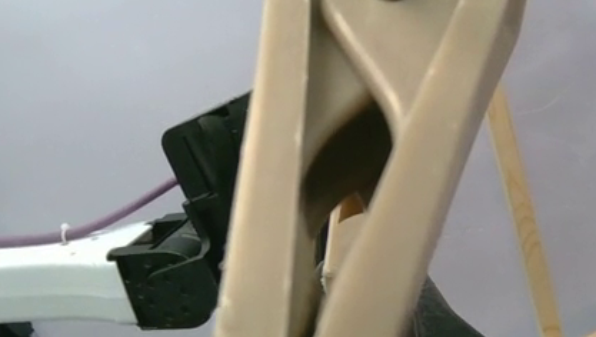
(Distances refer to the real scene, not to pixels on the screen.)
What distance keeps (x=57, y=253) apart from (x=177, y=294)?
0.339ft

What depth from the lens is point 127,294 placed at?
0.41 metres

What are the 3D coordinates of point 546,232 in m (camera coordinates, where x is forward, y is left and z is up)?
(0.773, -0.327, -0.083)

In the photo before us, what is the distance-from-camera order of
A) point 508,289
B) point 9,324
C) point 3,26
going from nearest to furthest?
1. point 9,324
2. point 3,26
3. point 508,289

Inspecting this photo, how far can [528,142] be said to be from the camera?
747 mm

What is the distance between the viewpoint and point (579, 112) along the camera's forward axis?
734mm

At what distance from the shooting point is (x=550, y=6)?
27.79 inches

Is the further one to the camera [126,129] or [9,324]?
[126,129]

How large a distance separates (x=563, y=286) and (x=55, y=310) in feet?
2.07

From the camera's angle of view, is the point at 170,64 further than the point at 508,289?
No

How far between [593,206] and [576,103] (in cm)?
14.0

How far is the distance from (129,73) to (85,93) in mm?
57

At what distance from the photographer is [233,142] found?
359 mm

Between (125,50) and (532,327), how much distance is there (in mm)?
631

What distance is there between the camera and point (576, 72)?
72.3 cm

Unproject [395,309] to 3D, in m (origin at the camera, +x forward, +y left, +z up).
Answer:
(0.061, -0.010, -0.014)

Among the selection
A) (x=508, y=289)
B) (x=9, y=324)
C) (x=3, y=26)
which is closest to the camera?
(x=9, y=324)

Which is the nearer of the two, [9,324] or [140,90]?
[9,324]

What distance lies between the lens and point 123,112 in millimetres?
759

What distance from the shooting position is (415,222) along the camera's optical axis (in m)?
0.07

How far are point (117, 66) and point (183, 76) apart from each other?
7.4 cm

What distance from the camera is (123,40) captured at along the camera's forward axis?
0.74 meters

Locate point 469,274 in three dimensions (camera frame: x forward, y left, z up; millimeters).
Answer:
(795, -229, -142)
